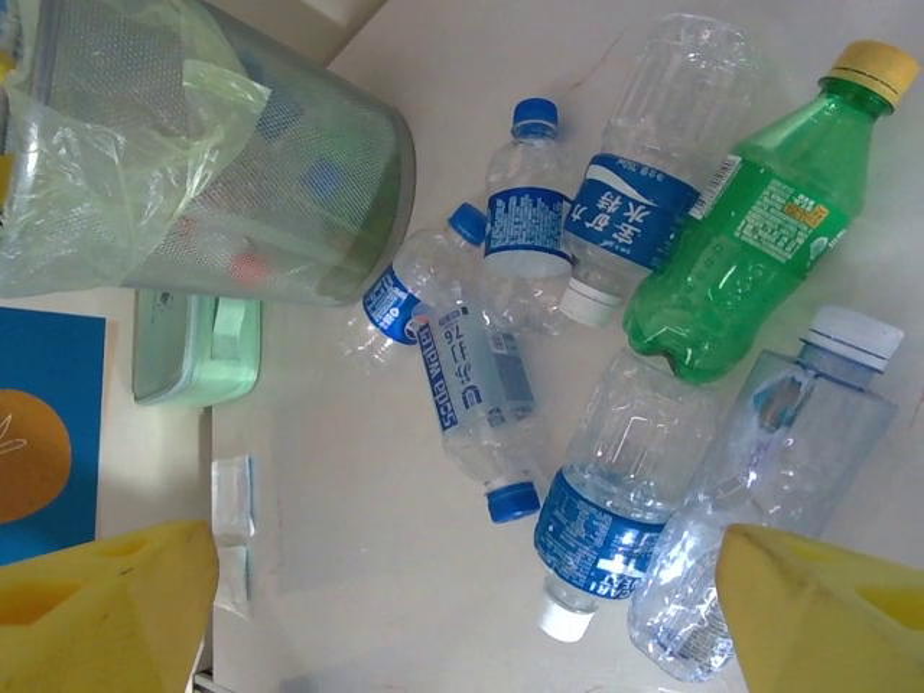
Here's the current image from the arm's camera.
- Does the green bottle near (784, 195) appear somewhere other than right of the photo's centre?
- no
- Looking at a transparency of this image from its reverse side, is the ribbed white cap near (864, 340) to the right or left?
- left
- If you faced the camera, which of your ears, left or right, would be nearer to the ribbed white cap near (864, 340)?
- left
